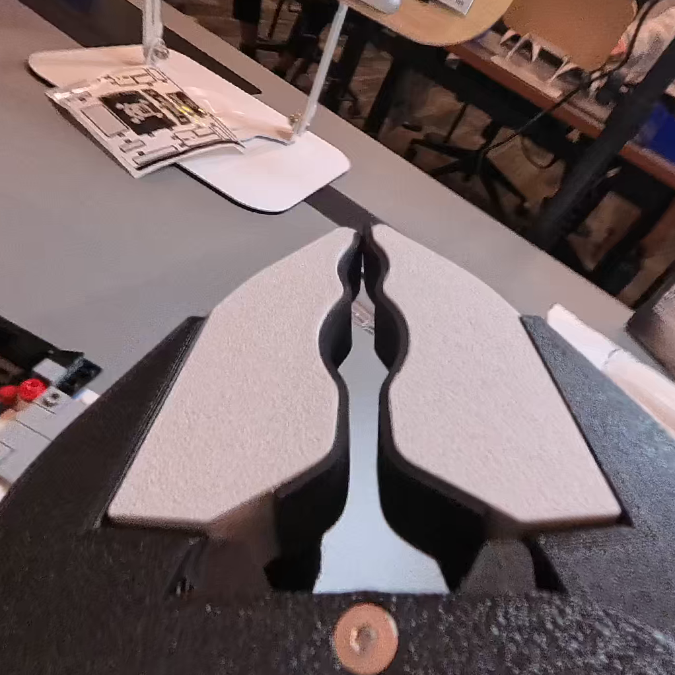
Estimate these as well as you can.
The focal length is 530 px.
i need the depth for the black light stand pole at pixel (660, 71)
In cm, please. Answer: About 42.2 centimeters from the camera.
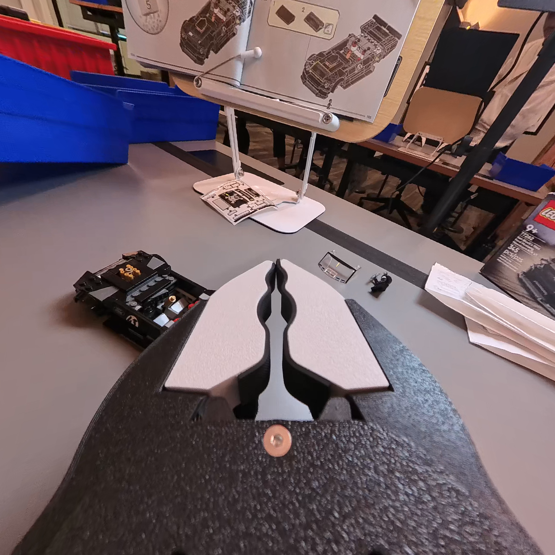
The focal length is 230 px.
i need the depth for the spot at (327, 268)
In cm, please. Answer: About 32.2 centimeters from the camera.
